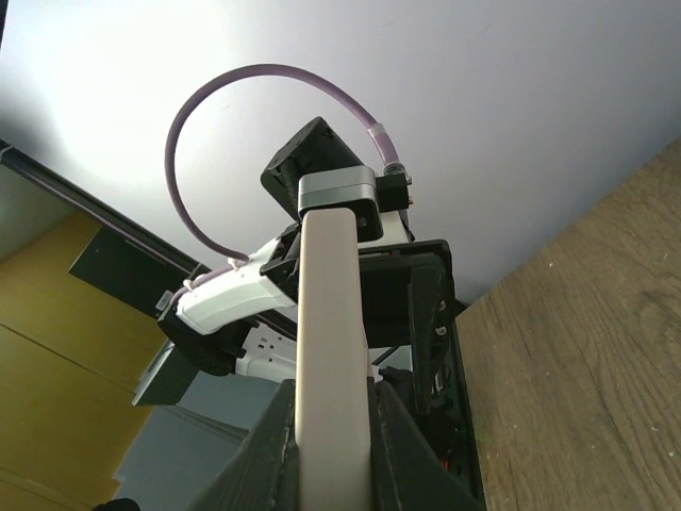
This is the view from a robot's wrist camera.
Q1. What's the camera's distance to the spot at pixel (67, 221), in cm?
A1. approximately 367.3 cm

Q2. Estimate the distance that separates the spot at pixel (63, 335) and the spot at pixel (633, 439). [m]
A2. approximately 3.761 m

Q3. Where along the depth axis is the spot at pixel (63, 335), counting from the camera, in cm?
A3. approximately 322.3 cm

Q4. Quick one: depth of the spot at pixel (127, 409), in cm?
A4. approximately 319.8 cm

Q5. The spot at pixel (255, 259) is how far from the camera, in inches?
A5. approximately 17.2 in

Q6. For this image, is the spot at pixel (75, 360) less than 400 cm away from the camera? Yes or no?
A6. yes

